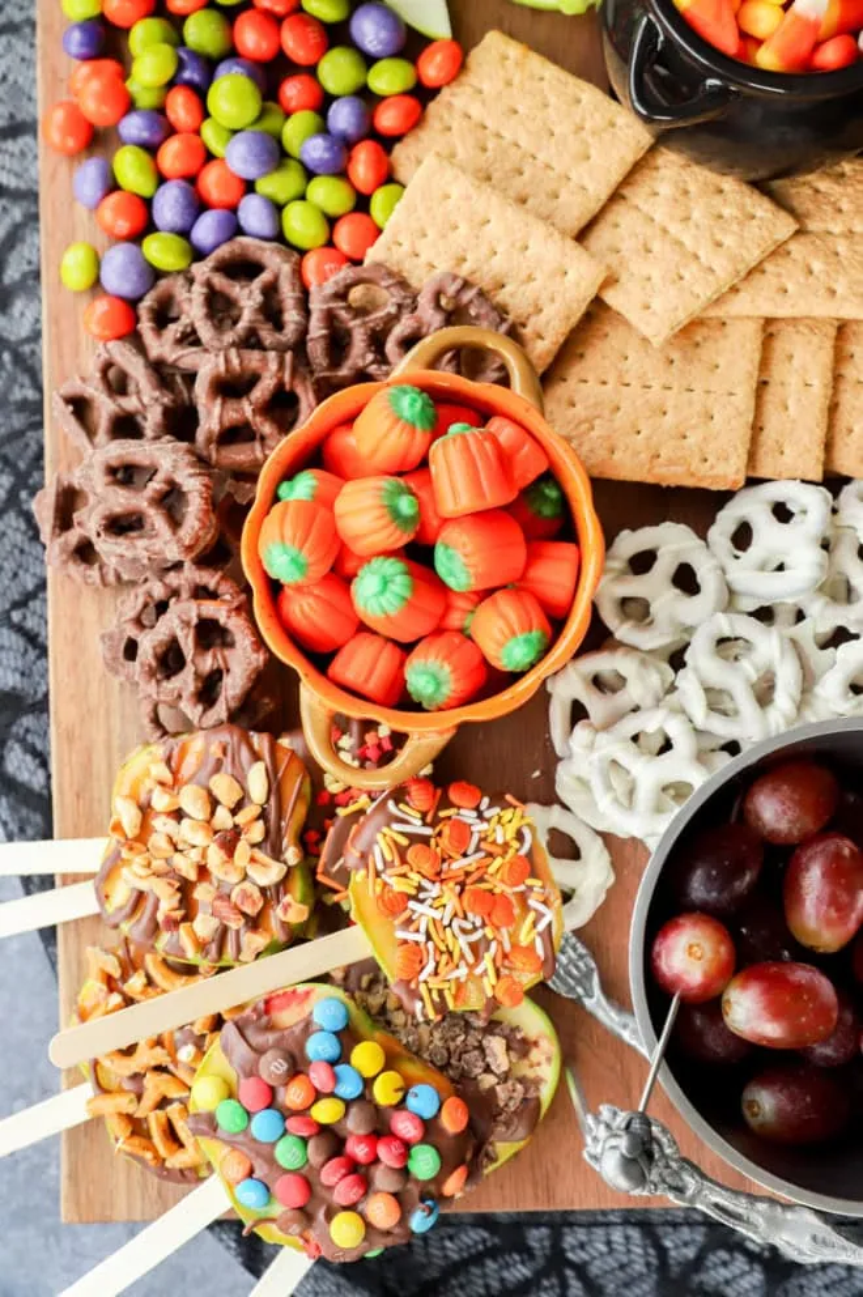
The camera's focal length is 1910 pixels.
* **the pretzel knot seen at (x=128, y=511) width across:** 52 mm
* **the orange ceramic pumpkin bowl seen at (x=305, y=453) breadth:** 98 mm
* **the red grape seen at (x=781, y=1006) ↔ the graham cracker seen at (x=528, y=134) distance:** 276 mm
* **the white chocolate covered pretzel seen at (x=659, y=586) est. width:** 38 mm
